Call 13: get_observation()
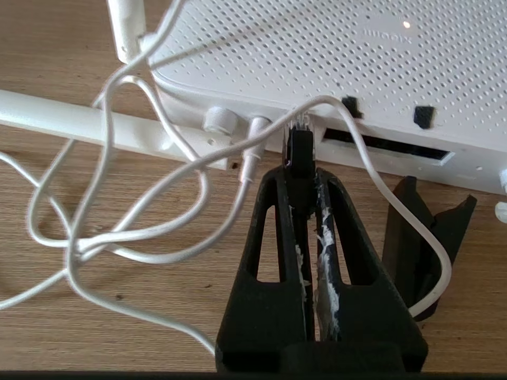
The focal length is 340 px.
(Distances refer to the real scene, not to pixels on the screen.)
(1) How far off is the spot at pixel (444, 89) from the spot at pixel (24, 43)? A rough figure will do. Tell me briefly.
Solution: About 24 cm.
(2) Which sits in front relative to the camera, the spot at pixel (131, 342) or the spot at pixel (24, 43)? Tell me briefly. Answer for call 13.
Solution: Pretty sure it's the spot at pixel (131, 342).
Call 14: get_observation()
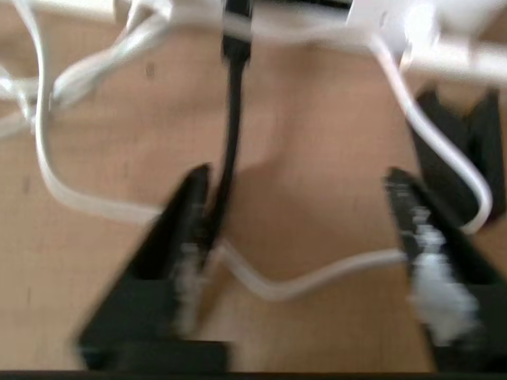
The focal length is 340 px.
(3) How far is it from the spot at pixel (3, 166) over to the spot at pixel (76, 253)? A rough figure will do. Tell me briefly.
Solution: Estimated: 5 cm.
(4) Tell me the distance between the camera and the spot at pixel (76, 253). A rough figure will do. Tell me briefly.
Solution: Maybe 14 cm.
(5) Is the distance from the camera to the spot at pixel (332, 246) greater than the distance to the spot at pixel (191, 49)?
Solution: no
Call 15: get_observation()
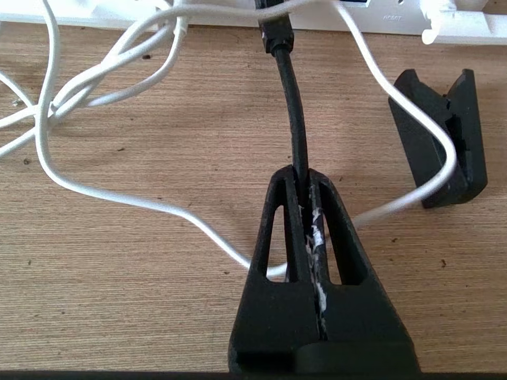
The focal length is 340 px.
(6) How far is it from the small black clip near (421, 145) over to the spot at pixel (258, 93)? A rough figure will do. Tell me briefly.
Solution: About 8 cm apart.
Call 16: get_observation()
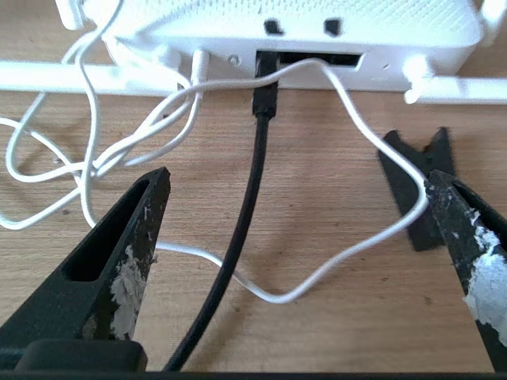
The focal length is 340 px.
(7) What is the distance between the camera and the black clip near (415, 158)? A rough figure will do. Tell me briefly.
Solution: It's 18 cm away.
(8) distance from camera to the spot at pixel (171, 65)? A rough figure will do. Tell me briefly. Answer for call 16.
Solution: Maybe 19 cm.
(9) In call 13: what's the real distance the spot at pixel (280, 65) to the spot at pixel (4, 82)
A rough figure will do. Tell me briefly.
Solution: About 16 cm, straight-line.
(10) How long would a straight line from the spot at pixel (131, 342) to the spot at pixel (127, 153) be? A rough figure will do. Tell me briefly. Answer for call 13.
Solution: Best guess: 9 cm.
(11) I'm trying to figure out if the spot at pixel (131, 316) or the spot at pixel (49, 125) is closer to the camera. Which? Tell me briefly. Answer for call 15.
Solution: Pretty sure it's the spot at pixel (131, 316).
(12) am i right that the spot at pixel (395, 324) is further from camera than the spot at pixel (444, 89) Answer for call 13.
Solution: no
